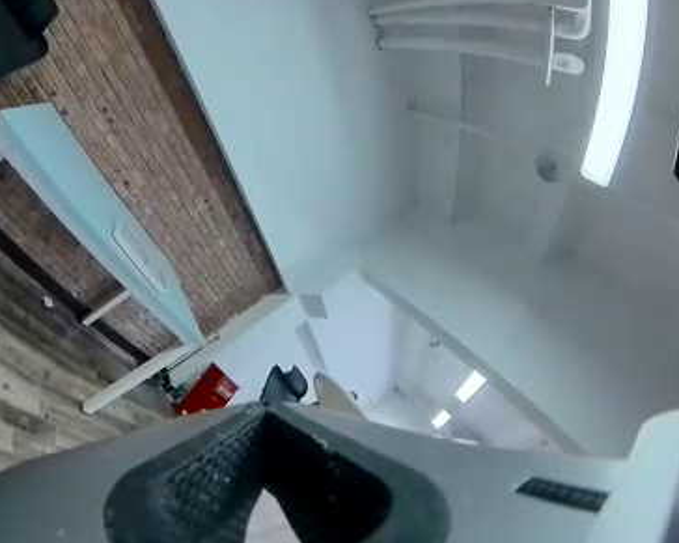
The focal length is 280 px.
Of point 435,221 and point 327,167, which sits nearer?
point 327,167

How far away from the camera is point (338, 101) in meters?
1.857

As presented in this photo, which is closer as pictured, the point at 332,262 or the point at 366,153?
the point at 366,153

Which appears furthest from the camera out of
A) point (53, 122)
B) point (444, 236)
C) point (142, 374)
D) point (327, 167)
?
point (444, 236)

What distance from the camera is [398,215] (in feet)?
10.302

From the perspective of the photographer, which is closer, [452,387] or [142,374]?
[142,374]

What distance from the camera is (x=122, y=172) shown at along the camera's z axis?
123.8 cm

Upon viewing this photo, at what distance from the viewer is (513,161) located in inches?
89.55

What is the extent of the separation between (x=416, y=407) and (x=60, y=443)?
23.705ft

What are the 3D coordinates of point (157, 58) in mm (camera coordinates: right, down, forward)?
(-904, -1159, 1061)

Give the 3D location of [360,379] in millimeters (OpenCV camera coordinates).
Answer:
(459, 2071, 5358)

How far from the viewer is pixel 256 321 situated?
2.460 meters

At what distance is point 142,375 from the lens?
114.4cm

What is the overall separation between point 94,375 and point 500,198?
3592 mm

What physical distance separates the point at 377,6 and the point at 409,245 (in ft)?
6.920

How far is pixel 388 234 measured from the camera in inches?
120.67

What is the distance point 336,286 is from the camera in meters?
2.638

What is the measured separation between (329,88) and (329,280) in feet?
5.326

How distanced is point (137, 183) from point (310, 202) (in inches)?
50.42

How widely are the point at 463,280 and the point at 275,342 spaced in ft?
6.304

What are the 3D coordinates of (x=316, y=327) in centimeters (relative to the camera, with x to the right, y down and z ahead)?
(-25.5, 64.5, 322.1)

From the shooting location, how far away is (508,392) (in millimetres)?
2048

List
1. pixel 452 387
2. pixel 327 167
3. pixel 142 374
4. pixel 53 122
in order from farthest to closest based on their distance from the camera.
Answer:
pixel 452 387
pixel 327 167
pixel 142 374
pixel 53 122
